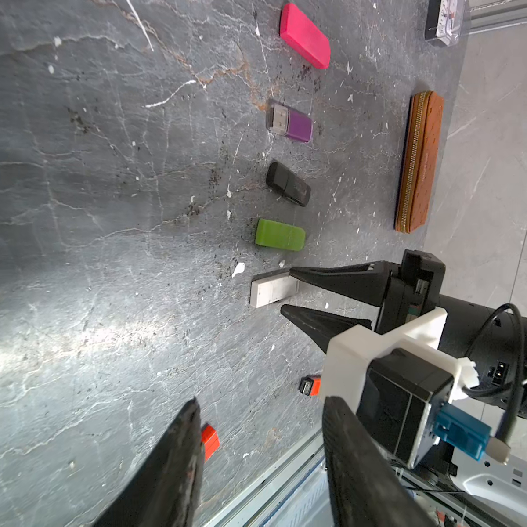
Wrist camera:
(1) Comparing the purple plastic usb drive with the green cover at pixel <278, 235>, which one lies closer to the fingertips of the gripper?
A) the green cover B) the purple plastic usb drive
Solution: A
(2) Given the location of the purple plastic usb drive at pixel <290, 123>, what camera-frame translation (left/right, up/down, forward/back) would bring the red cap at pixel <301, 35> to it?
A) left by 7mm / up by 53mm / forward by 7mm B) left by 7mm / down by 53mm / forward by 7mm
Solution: B
